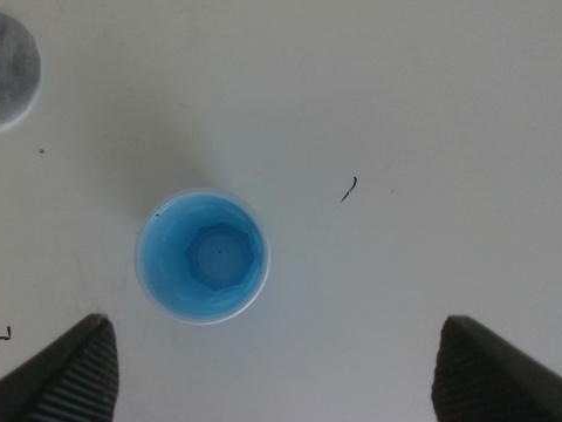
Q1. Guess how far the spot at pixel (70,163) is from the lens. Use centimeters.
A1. The camera is 36.0 cm from the spot at pixel (70,163).

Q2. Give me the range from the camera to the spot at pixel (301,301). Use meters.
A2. Roughly 0.351 m from the viewpoint.

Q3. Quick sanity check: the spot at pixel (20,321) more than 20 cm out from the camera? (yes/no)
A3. Yes

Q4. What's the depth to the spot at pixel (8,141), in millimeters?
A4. About 362 mm.

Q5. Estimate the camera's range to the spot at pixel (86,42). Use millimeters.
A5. Roughly 368 mm.

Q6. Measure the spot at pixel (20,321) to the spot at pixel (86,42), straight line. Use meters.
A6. 0.199 m

